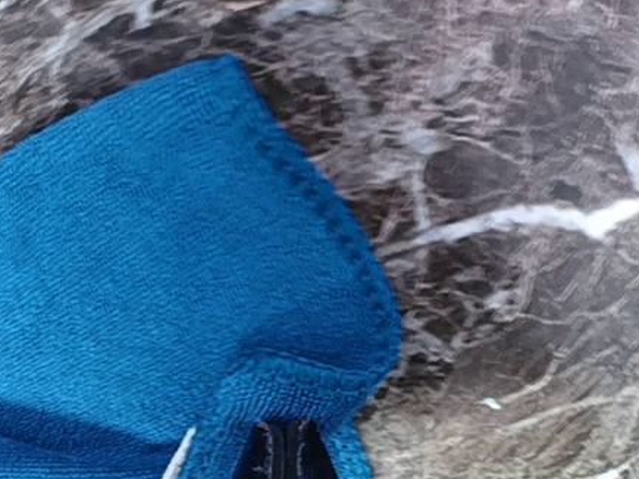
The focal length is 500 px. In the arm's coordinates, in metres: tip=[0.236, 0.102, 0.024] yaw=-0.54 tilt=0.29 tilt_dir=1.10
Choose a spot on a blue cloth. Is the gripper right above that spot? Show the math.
Blue cloth: pixel (153, 274)
Where the gripper would land: (285, 401)
Gap right in the picture ≈ -0.027 m
Gap up in the picture ≈ 0.033 m
Picture right, in the arm's axes = (cos(yaw), sin(yaw)) = (cos(-0.54), sin(-0.54)) = (0.858, -0.514)
Picture up, in the arm's axes = (-sin(yaw), cos(yaw)) = (0.514, 0.858)
Move = gap right · picture right + gap up · picture up = -0.027 · (0.858, -0.514) + 0.033 · (0.514, 0.858) = (-0.006, 0.042) m
New position = tip + move = (0.236, 0.102) + (-0.006, 0.042) = (0.230, 0.144) m
Length of the move = √((-0.006)² + 0.042²) = 0.042 m
Lined up (within 0.02 m)? 0.042 ≥ 0.02, so no
